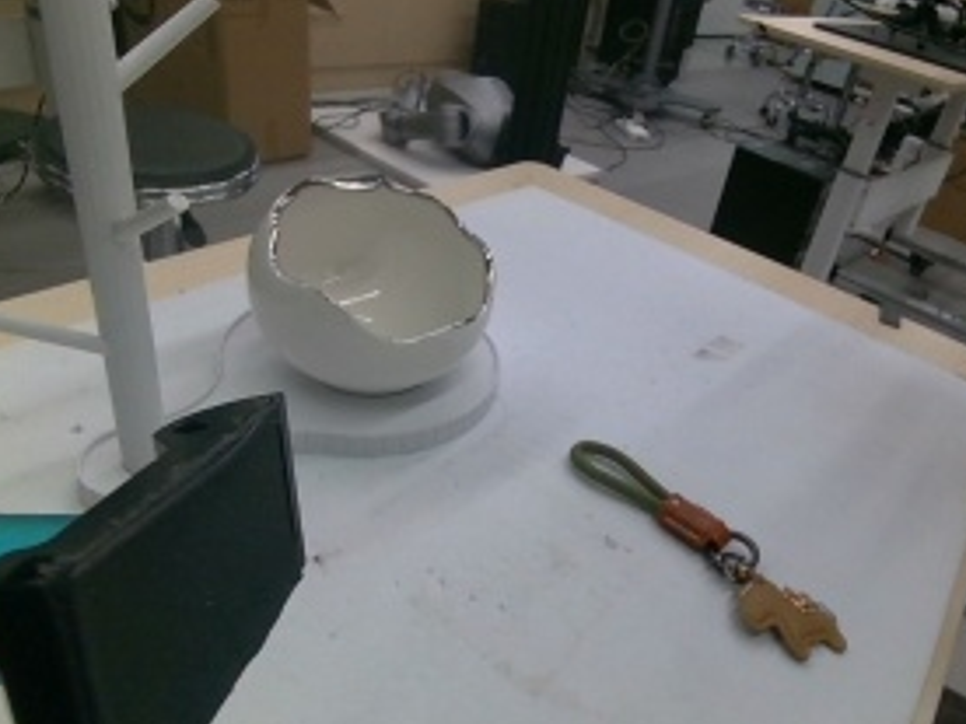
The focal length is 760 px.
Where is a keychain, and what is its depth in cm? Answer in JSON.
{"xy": [778, 610], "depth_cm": 37.5}
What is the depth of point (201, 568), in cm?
6.7
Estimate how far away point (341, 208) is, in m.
0.441
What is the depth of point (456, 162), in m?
2.541
